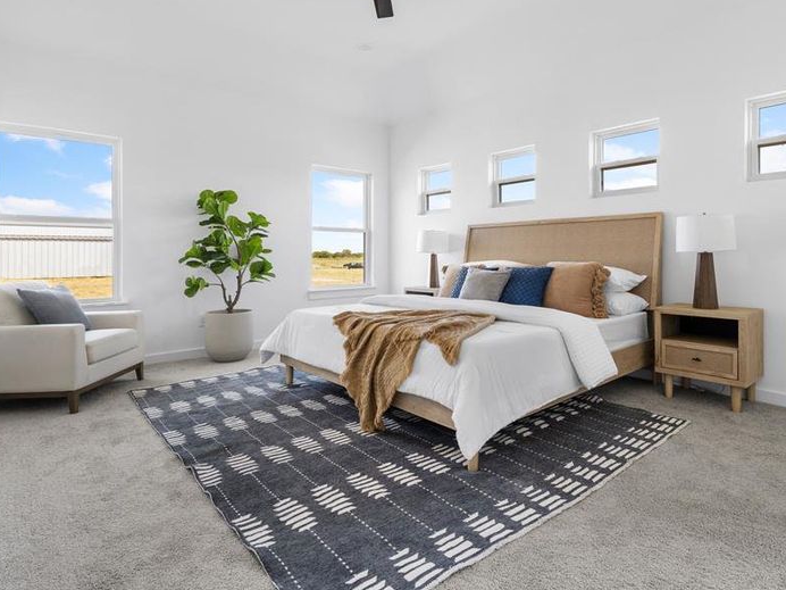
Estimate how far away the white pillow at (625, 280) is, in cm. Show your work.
Endpoints: (607, 276), (646, 277)
Physical size ≈ 31.0 cm
Size in pixels = sqrt((646 - 607)^2 + (277 - 276)^2) = 39 px
Focal length ≈ 490 px
Distance from the camera = focal length * physical size / size in pixels = 490 * 31.0 / 39 = 389.5 cm
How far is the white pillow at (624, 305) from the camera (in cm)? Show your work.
Endpoints: (606, 305), (648, 304)
Physical size ≈ 31.8 cm
Size in pixels = sqrt((648 - 606)^2 + (305 - 304)^2) = 42 px
Distance from the camera = focal length * physical size / size in pixels = 490 * 31.8 / 42 = 371.0 cm
